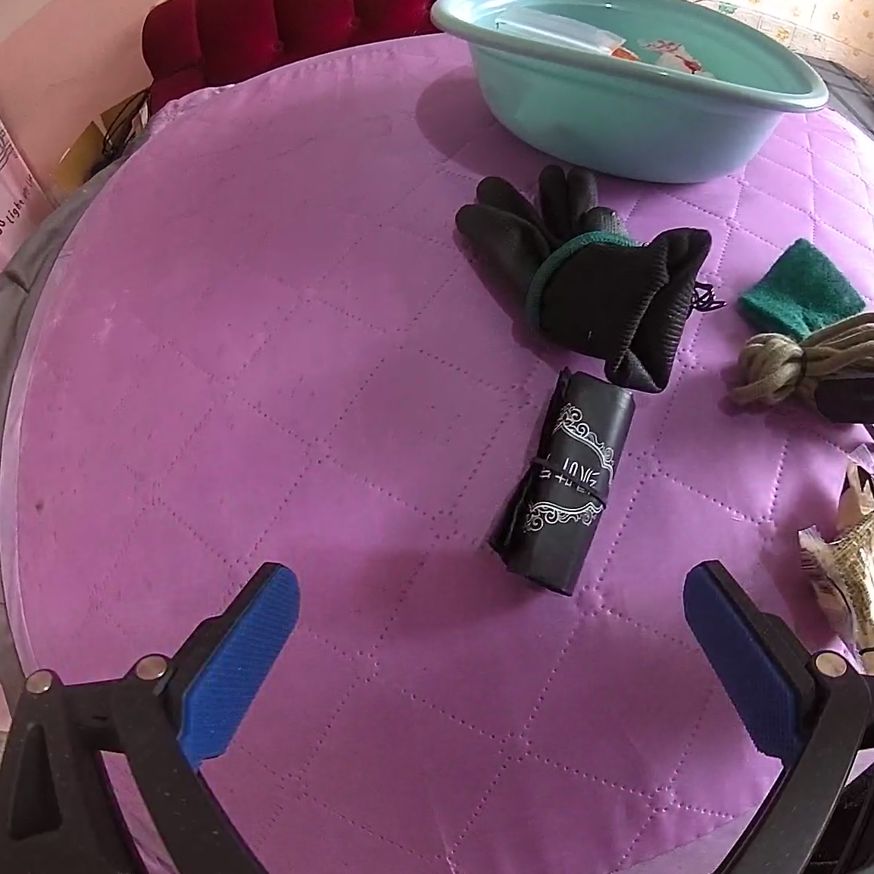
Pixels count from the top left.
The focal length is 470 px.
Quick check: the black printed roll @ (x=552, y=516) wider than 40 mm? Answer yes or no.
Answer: no
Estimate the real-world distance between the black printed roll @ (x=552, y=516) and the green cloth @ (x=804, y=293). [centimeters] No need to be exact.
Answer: 19 cm
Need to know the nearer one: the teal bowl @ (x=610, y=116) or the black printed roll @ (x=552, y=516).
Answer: the black printed roll
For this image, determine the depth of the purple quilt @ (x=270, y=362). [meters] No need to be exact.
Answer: 0.19 m
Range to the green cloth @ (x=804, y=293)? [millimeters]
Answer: 204 mm
